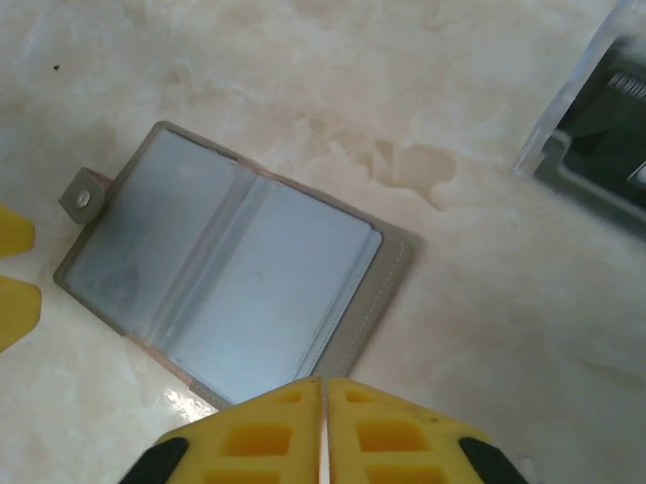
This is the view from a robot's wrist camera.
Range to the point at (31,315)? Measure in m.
0.132 m

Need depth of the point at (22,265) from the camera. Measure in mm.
219 mm

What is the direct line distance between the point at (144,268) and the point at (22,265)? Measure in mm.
87 mm

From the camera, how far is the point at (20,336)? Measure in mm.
129 mm

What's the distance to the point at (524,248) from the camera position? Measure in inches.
6.4 in

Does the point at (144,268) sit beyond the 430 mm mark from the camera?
No

